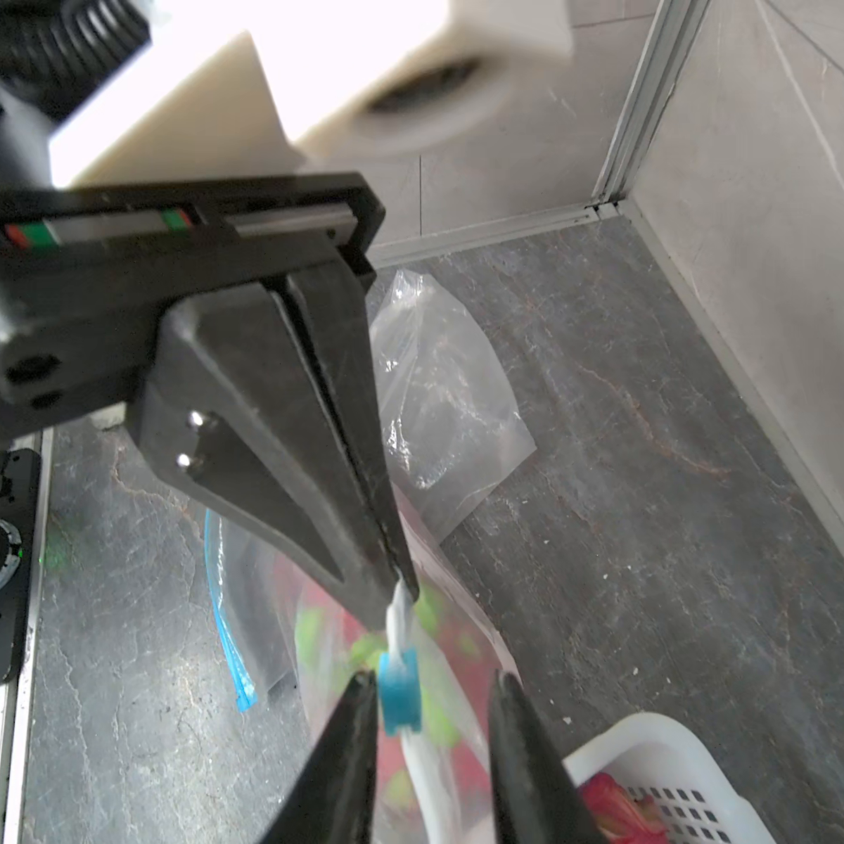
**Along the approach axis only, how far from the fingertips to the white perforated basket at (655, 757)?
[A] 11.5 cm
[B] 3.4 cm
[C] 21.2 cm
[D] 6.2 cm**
A

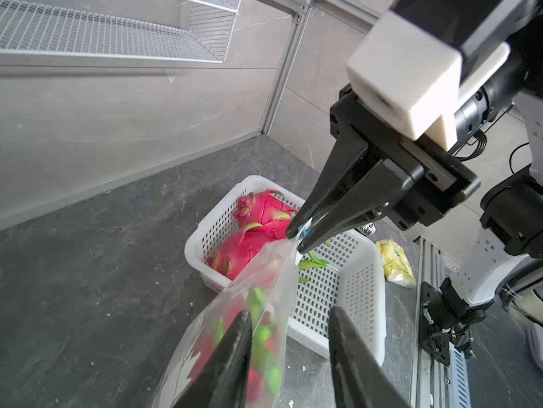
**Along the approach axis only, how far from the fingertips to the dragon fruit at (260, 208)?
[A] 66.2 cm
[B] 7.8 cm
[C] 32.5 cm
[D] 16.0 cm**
C

